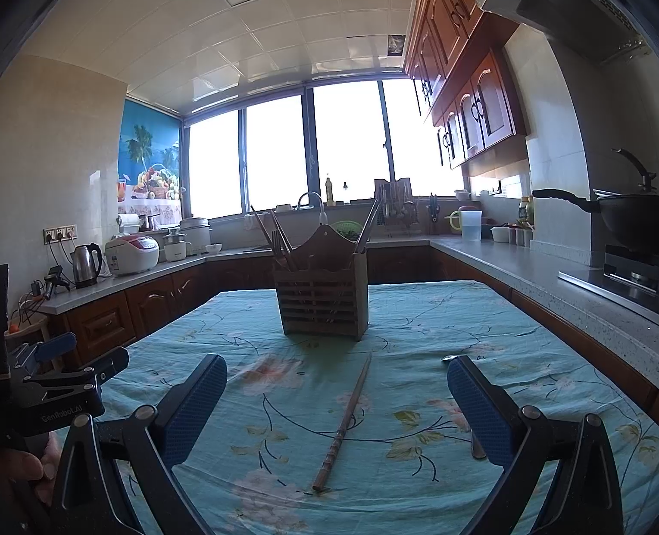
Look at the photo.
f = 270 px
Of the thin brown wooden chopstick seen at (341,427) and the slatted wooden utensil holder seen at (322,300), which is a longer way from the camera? the slatted wooden utensil holder
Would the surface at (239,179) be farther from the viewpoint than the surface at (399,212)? yes
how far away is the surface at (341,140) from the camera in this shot 6.9 ft
